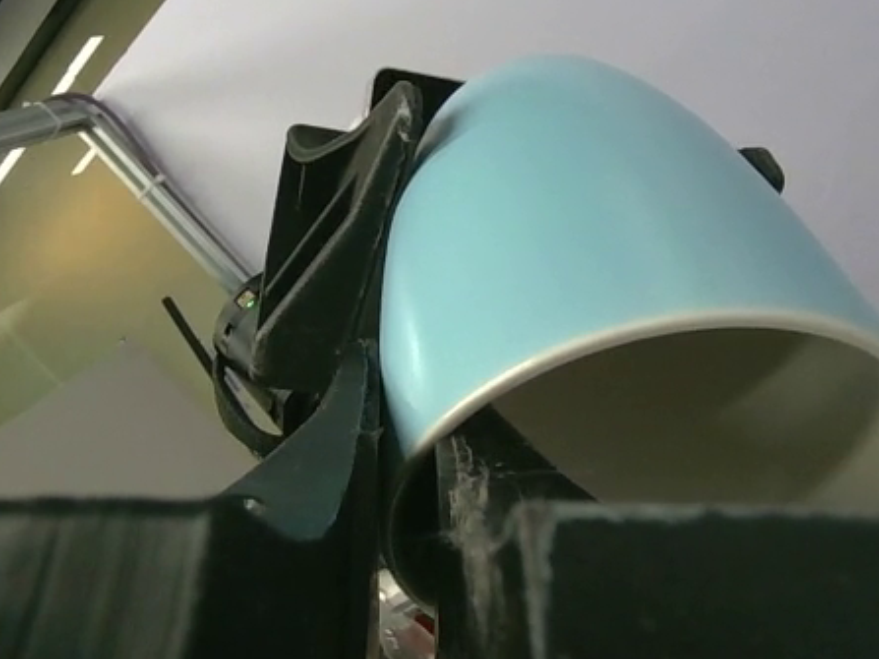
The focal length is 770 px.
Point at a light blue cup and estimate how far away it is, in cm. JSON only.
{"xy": [600, 276], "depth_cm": 9.5}
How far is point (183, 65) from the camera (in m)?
0.834
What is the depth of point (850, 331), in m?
0.092
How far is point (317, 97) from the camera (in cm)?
80.0
